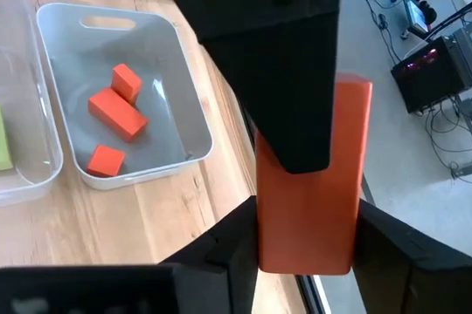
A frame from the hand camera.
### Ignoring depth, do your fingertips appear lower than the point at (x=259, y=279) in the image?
no

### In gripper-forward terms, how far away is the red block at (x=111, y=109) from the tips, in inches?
9.7

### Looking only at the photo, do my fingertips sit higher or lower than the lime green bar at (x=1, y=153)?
lower

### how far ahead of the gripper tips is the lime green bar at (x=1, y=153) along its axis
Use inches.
6.3

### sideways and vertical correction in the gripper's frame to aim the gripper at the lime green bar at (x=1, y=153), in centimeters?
left 27.9, down 3.6

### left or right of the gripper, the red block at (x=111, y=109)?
left

